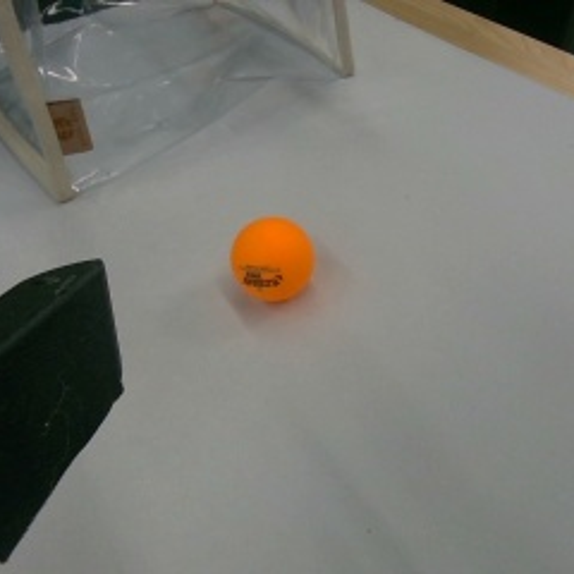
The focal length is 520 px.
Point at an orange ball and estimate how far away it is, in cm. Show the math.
Location: (273, 249)
Endpoints: (230, 259), (312, 259)
Size in pixels = 312 − 230 = 82 px
True size ≈ 3.7 cm
Depth = focal length × true size ÷ size in pixels = 520 × 3.7 ÷ 82 = 23.5 cm
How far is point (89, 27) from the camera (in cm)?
47.3
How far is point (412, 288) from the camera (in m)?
0.26
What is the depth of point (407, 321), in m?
0.25
